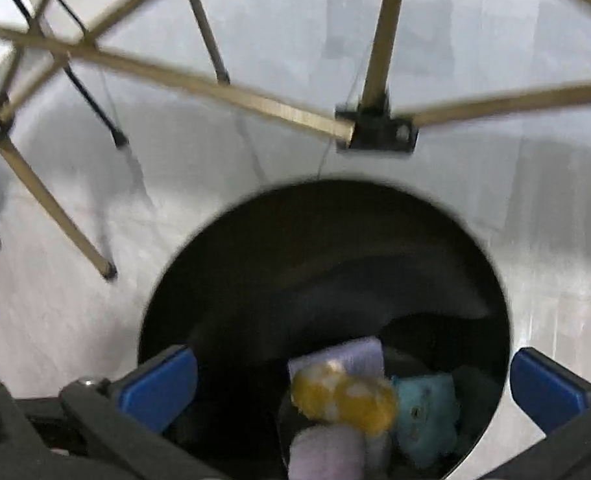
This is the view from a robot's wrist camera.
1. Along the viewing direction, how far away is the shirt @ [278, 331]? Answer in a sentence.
I don't see any shirt in this image.
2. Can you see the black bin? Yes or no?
yes
